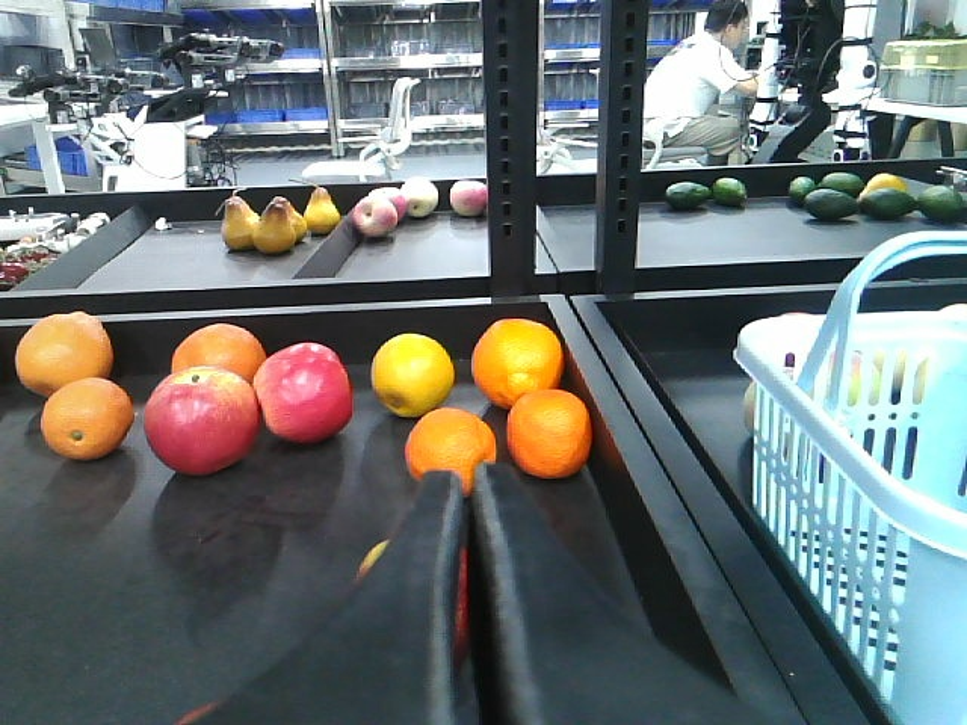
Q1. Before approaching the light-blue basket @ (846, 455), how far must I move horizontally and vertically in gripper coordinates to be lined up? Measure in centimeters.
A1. Right 19.7 centimeters and down 12.7 centimeters

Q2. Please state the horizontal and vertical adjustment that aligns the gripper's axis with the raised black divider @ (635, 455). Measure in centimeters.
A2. Right 13.0 centimeters and down 21.3 centimeters

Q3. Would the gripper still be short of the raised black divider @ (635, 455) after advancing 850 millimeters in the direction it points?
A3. No

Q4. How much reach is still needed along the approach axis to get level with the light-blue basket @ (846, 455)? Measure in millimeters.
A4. 227 millimeters

